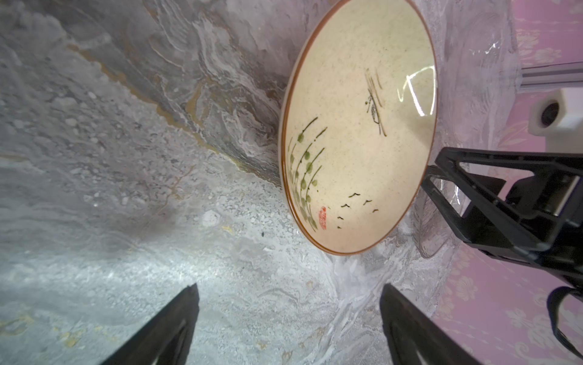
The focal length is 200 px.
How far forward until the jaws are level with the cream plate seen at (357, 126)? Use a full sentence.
The gripper's remaining advance to be level with the cream plate is 12.0 centimetres.
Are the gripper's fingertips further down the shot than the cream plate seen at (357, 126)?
Yes.
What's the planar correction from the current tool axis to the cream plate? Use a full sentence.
Centering the claw on the cream plate means moving it 6.1 centimetres right and 4.5 centimetres up.
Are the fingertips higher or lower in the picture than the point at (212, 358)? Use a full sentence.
In the picture, the fingertips appear higher than the point at (212, 358).
